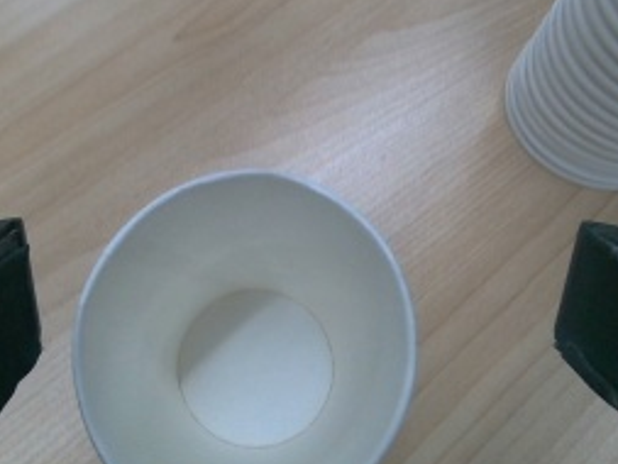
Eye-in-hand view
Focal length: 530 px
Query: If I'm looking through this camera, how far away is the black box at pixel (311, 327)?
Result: no black box in this image
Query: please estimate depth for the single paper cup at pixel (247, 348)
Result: roughly 186 mm
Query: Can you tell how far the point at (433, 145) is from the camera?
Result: roughly 215 mm
